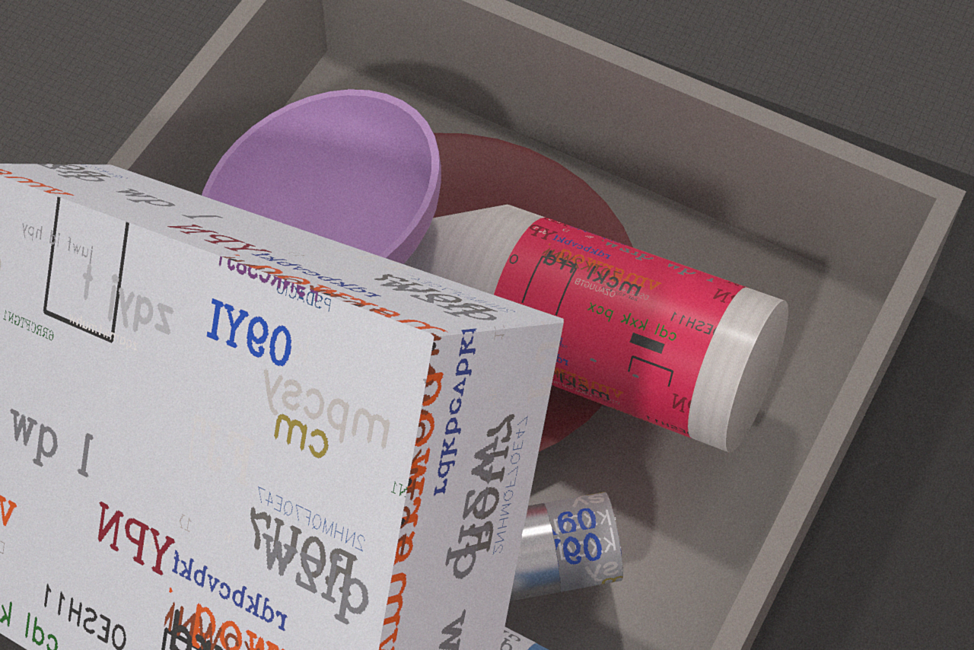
Query: Identify whichever of the point at (369, 84) and the point at (504, 237) lies farther from the camera.
Result: the point at (369, 84)
Query: How far is the bottle located at (623, 319) from me, looking through this camera?
Result: 63.5 centimetres
Query: Distance of the bowl located at (338, 171) from the lens?
Result: 69.9 centimetres
Query: Need the farther of the point at (532, 189) and the point at (477, 624) from the camera.
Result: the point at (532, 189)
Query: What's the depth of the point at (520, 205) in this frame?
Result: 74.4 centimetres
